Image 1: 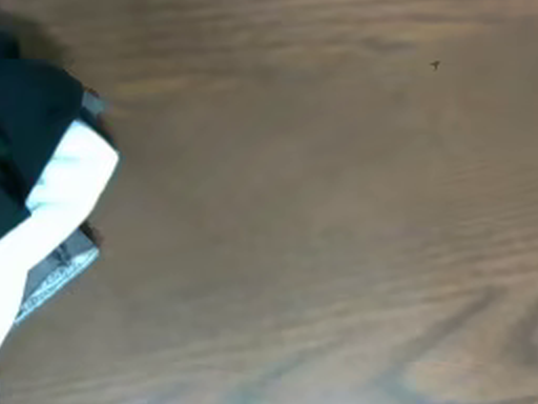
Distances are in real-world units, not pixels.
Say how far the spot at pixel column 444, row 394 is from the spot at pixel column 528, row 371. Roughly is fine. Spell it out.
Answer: Six centimetres
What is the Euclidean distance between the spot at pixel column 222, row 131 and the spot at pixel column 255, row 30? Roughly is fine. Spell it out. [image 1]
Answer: Eight centimetres
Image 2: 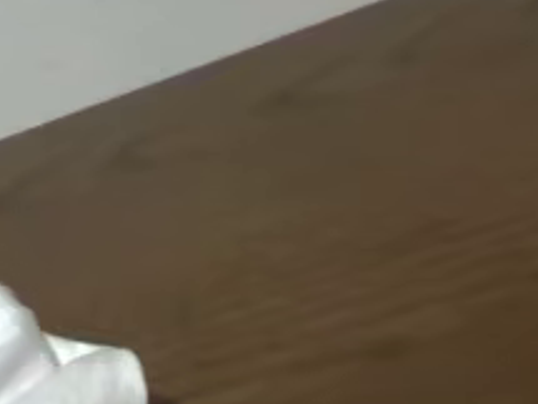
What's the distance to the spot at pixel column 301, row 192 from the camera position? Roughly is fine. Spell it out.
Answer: Forty-five centimetres
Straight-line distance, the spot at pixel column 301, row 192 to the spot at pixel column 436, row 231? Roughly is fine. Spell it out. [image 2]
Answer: Eight centimetres
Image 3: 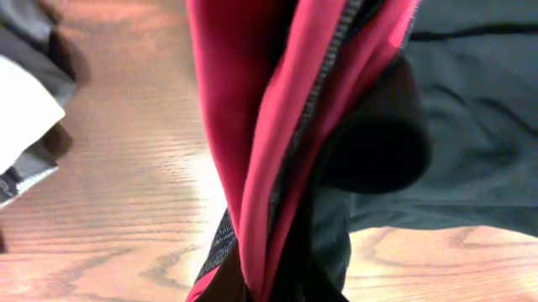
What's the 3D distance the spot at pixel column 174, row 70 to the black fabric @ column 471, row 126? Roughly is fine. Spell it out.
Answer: Twenty-five centimetres
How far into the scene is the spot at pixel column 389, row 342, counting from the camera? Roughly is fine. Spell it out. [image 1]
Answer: Forty-five centimetres
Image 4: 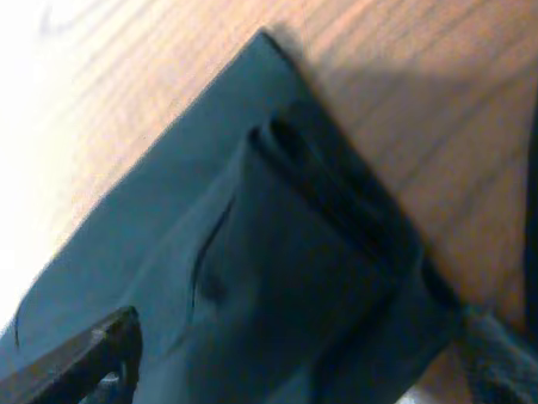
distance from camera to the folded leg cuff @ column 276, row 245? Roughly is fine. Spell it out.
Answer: Thirteen centimetres
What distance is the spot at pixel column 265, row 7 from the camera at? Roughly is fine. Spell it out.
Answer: Fifteen centimetres
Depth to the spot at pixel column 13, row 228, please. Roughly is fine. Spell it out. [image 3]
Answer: Twenty-three centimetres
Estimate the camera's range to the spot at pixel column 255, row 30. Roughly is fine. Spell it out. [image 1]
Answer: Forty-eight centimetres
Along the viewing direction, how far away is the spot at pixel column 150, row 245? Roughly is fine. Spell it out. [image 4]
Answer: Sixteen centimetres
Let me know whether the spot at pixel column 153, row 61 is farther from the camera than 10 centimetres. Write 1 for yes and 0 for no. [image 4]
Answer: 1
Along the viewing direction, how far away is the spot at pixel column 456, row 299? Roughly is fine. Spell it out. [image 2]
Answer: Thirty-six centimetres
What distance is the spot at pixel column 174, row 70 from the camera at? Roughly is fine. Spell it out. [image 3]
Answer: Twenty centimetres
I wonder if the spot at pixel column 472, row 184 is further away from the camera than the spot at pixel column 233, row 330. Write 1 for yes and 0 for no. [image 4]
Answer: 0
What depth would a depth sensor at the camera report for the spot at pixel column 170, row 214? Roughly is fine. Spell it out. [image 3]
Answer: Twenty-four centimetres
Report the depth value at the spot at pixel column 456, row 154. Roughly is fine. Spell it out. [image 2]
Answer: Forty-five centimetres
